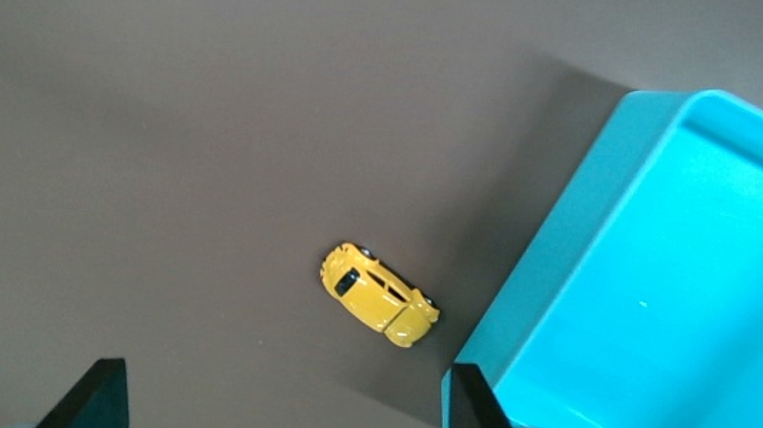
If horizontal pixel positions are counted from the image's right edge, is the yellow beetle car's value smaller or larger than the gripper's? smaller
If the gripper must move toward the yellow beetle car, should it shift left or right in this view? right
